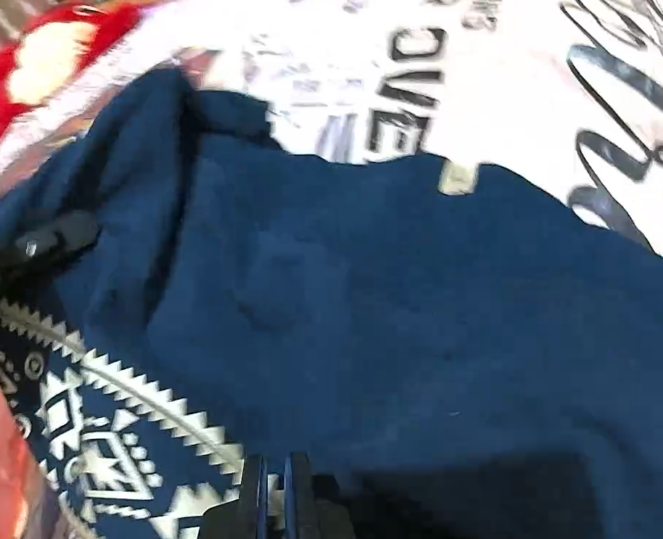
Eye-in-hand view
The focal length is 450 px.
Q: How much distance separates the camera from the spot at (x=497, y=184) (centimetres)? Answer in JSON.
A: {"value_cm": 18.5}
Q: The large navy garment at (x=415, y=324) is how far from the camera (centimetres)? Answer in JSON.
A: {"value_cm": 16.1}
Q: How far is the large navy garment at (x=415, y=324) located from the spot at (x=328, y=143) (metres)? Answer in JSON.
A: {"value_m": 0.163}
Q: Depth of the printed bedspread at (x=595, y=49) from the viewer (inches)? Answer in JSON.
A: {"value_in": 7.6}
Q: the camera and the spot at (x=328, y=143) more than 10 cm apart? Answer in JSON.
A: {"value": true}
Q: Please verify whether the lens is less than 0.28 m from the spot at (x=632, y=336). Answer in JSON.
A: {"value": true}
